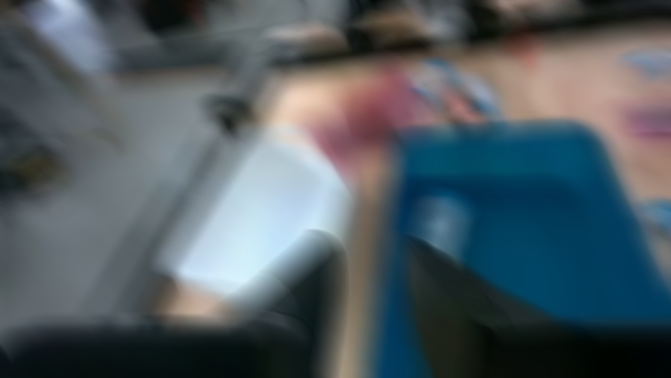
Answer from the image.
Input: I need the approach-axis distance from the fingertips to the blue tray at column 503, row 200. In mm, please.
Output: 238 millimeters.
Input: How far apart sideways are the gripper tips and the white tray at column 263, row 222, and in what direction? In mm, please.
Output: Left 102 millimeters.
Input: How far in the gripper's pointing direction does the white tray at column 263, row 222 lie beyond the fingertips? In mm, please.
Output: 278 millimeters.
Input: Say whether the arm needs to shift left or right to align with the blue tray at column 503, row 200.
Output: Right.
